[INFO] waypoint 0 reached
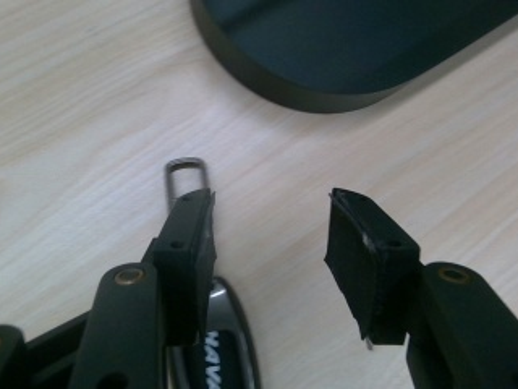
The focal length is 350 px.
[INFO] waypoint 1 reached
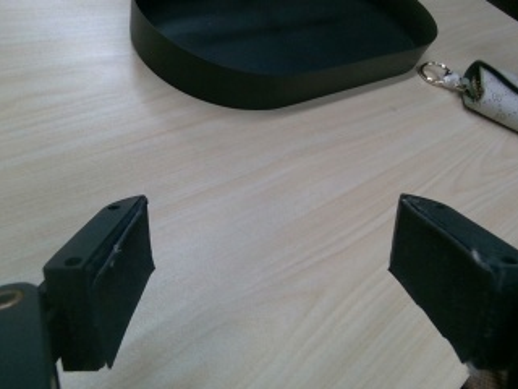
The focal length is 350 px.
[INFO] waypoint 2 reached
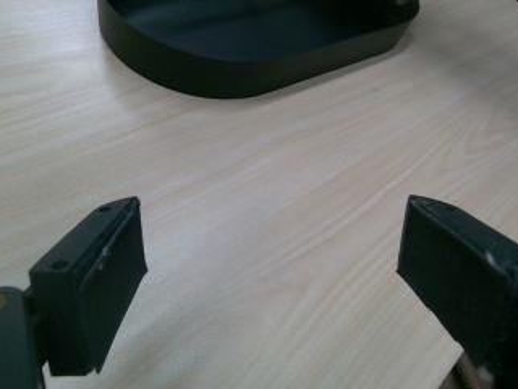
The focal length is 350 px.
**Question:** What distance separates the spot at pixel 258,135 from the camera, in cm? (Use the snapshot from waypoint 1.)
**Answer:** 22.6

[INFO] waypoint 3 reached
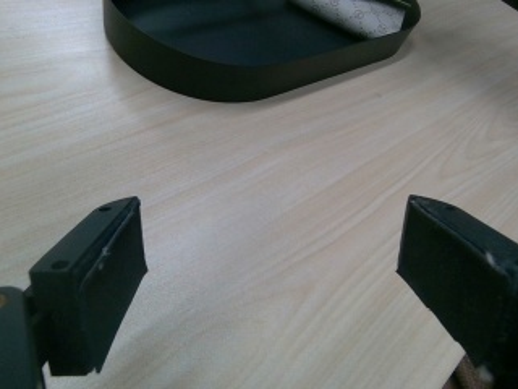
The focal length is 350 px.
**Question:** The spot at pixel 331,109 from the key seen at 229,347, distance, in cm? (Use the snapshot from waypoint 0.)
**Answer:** 13.1

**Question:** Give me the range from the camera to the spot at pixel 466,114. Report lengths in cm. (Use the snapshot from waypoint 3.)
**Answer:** 30.9

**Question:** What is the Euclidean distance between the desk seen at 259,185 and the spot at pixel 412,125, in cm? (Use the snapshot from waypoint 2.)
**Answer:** 14.3

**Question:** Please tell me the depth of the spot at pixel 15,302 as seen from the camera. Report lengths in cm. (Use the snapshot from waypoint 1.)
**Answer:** 6.0

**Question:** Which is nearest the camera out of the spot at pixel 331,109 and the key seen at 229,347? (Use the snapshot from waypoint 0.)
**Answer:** key seen at 229,347

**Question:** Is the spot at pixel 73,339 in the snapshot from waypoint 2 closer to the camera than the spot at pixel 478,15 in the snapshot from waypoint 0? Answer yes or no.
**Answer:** yes

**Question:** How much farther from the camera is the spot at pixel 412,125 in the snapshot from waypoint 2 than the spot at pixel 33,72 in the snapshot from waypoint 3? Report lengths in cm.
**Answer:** 7.5

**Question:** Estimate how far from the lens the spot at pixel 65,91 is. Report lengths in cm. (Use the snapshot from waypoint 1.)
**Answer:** 19.8

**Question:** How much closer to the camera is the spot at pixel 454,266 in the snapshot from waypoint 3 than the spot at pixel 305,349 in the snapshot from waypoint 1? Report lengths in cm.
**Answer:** 7.8

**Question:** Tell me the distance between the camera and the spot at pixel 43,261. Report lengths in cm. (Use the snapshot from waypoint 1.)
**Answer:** 14.3

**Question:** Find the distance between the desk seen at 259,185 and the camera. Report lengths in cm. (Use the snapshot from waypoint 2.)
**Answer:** 19.7

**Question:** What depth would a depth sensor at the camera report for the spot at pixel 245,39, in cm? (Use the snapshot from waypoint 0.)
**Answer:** 19.4

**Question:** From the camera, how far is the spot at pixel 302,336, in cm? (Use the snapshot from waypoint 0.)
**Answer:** 18.4

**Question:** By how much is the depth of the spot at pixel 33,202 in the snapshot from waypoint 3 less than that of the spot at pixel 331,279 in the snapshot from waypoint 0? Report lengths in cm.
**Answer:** 3.6

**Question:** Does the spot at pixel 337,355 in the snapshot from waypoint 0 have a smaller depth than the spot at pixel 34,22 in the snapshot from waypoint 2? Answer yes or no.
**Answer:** yes

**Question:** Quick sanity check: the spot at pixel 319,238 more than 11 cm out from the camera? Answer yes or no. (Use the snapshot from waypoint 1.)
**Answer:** yes

